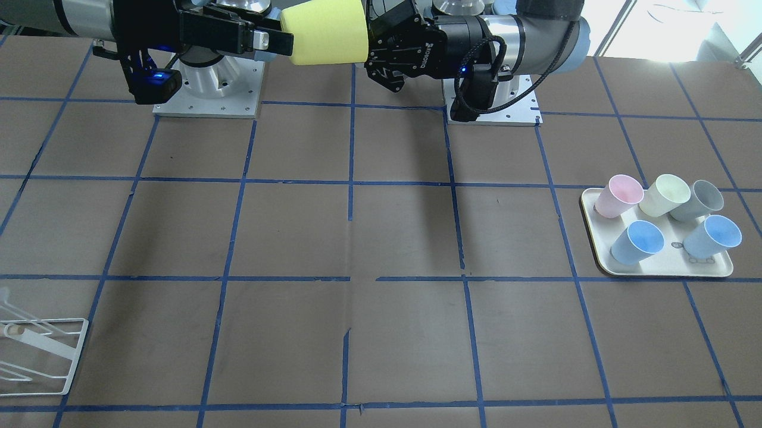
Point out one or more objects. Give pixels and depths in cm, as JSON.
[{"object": "white wire rack", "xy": [39, 356], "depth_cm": 74.3}]
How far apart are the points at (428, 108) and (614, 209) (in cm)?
50.7
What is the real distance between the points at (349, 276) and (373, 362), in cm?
17.7
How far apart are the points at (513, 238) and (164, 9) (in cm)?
75.6
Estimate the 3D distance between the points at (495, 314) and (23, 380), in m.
0.853
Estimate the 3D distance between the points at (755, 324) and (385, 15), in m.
0.948
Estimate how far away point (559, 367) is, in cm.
78.2
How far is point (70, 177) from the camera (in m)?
0.941
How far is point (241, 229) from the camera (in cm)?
89.8
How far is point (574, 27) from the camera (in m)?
0.528
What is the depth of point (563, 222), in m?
0.942
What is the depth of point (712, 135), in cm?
109.6
